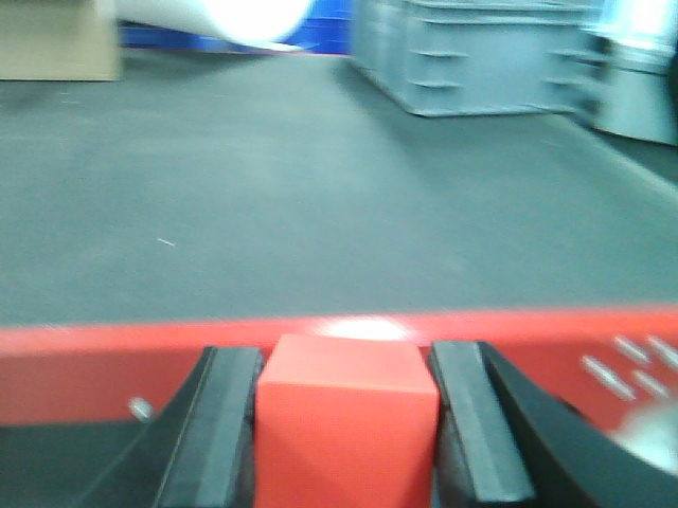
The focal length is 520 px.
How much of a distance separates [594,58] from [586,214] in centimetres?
51.5

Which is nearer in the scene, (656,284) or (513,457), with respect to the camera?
(513,457)

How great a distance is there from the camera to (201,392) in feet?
0.299

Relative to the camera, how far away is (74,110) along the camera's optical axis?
1.062m

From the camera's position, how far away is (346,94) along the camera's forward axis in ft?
4.134

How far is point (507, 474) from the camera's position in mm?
75

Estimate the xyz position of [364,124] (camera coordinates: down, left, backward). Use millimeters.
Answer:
(-232, -53, -1078)

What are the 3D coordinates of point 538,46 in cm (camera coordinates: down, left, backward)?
(-40.1, -41.7, -110.6)

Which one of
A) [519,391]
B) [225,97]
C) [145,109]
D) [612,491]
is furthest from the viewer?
[225,97]

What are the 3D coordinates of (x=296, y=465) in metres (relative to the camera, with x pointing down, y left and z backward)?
(0.042, 0.008, -0.098)

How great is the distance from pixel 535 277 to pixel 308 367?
1.909 ft

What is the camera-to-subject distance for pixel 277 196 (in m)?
0.774

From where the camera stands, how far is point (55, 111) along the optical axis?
1.049m

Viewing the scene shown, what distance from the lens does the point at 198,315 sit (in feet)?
1.699

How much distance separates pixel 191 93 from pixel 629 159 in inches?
36.53

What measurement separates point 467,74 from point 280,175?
0.511 m

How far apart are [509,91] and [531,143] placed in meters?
0.187

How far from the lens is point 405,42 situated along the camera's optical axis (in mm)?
1151

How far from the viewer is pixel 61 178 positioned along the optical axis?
30.93 inches

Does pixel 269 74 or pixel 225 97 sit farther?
pixel 269 74

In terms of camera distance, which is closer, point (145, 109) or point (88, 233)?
point (88, 233)

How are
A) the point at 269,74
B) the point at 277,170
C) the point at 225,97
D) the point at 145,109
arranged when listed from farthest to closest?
the point at 269,74 > the point at 225,97 > the point at 145,109 > the point at 277,170

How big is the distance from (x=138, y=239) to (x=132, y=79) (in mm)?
795
